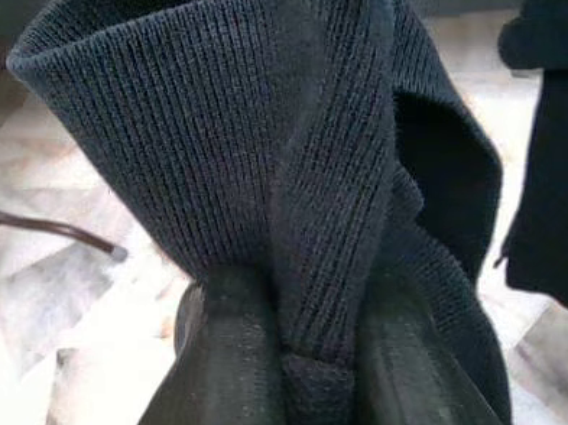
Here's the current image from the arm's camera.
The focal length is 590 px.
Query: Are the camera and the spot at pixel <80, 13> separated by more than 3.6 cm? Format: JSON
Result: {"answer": true}
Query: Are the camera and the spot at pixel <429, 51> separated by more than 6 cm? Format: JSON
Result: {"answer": true}
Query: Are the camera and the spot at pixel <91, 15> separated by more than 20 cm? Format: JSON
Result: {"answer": false}
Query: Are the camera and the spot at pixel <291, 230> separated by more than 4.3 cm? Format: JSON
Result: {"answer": true}
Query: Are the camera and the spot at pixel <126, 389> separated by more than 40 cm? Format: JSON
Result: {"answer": true}
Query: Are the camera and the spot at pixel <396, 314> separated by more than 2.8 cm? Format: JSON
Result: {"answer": true}
